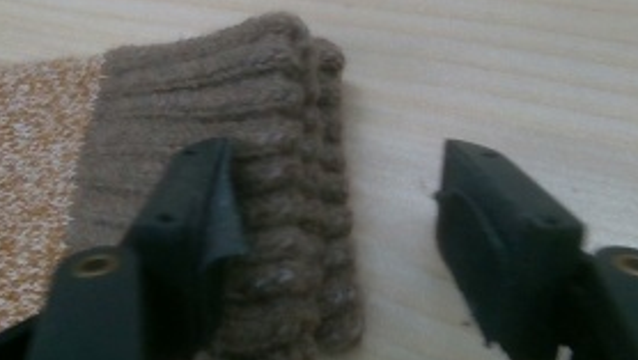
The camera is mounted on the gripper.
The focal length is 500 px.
Operator: Which of the spot at x=386, y=33 and the spot at x=593, y=322 is at the greater distance from the camera?
1. the spot at x=386, y=33
2. the spot at x=593, y=322
Robot: 1.
Operator: Between the spot at x=14, y=17 and the spot at x=131, y=198, which is nearer the lens?
1. the spot at x=14, y=17
2. the spot at x=131, y=198
Robot: 2.
Operator: Could you work out the distance between the spot at x=593, y=322 and the spot at x=14, y=17?
1. 21.5 centimetres
2. 81.1 centimetres
3. 11.1 centimetres
4. 41.8 centimetres
Robot: 1.
Operator: If I drew a straight line from the spot at x=24, y=65 to the spot at x=83, y=21, how long would it be?
1. 1.5 centimetres
2. 6.6 centimetres
3. 0.7 centimetres
4. 3.2 centimetres
Robot: 4.
Operator: Of the spot at x=24, y=65 and the spot at x=24, y=24, which has the smaller depth?
1. the spot at x=24, y=65
2. the spot at x=24, y=24
Robot: 1.
Operator: Is the spot at x=83, y=21 in excess of 25 centimetres from the lens?
1. No
2. Yes
Robot: 1.
Operator: What's the distance between the spot at x=24, y=24 and the spot at x=131, y=198?
1. 18.0 centimetres
2. 12.4 centimetres
3. 8.5 centimetres
Robot: 2.
